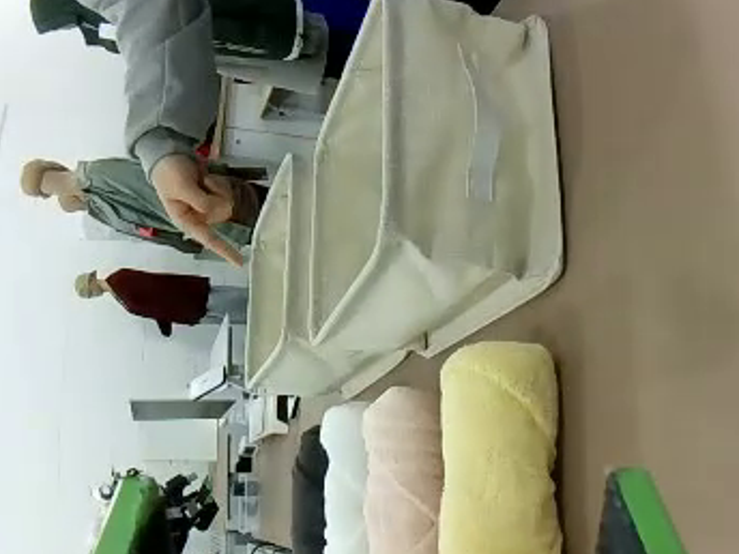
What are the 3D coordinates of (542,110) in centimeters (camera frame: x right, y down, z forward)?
(12.4, -12.1, 54.5)

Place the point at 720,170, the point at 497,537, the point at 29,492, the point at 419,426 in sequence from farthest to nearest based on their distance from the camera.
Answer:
the point at 29,492, the point at 419,426, the point at 497,537, the point at 720,170

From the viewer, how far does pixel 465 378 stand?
1.669 feet

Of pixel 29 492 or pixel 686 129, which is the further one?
pixel 29 492

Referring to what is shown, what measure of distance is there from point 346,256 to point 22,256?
5284 mm

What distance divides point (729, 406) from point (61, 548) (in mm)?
5407

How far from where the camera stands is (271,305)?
100.8cm

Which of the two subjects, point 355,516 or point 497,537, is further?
point 355,516

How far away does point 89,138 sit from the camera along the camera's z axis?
19.017ft

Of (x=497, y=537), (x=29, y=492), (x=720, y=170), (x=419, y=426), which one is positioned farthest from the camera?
(x=29, y=492)

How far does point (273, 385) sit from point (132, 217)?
2145mm

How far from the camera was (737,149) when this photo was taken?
36.2 centimetres

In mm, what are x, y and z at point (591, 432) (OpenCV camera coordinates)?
(139, 97, 468)

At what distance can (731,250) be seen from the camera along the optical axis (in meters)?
0.36

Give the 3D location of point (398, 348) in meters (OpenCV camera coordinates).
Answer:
(0.028, 0.069, 0.743)

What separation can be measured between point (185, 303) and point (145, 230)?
2.03m

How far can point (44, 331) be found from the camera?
5.30 m

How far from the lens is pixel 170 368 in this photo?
217.93 inches

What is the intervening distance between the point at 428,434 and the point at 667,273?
0.978 ft

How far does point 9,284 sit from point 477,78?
5.48 metres

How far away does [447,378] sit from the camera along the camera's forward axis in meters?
0.52

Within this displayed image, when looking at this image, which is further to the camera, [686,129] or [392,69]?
[392,69]

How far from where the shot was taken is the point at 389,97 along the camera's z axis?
1.672ft
